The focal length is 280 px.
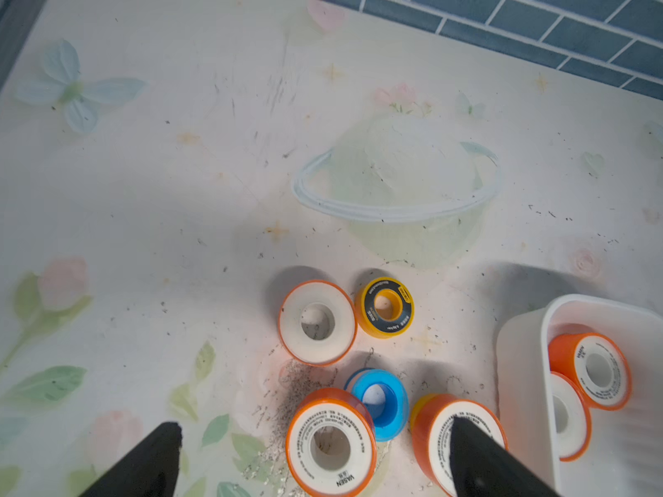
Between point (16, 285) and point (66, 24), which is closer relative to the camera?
point (16, 285)

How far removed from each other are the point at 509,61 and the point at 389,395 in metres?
0.51

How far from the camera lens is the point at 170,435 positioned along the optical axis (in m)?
0.08

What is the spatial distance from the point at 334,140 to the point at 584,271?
1.141 ft

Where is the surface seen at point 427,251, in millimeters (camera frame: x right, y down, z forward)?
(107, 5, 324)

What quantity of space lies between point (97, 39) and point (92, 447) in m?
0.40

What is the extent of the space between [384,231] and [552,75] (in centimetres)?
41.3

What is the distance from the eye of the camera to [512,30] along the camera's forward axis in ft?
1.52

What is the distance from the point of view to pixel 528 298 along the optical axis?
1.104 ft

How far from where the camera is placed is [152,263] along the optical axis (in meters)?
0.25

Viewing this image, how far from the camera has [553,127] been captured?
0.45 meters

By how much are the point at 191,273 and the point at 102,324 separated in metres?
0.08

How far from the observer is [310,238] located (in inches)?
11.62

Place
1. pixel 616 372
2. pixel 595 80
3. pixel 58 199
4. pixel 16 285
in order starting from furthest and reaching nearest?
pixel 595 80, pixel 616 372, pixel 58 199, pixel 16 285

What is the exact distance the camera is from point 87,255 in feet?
0.79

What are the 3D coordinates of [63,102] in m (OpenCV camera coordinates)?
(-0.280, -0.142, 0.281)

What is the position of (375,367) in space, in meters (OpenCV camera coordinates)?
(0.042, 0.110, 0.271)

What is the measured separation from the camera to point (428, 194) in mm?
350

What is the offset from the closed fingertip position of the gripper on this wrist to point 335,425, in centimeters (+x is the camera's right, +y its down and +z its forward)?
(0.9, 7.5, 12.3)

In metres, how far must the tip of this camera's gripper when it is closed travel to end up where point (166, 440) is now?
0.04

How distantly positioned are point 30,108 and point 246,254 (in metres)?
0.26

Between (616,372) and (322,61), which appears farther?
(322,61)

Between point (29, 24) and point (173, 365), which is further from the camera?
point (29, 24)

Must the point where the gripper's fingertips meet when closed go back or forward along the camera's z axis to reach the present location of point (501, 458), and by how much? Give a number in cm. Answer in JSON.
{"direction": "back", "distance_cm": 2.0}

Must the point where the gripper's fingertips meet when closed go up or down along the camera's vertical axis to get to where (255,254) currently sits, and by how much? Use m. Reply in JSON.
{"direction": "up", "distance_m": 0.049}

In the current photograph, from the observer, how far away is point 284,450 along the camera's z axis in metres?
0.23

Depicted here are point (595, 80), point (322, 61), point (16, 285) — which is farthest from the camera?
point (595, 80)
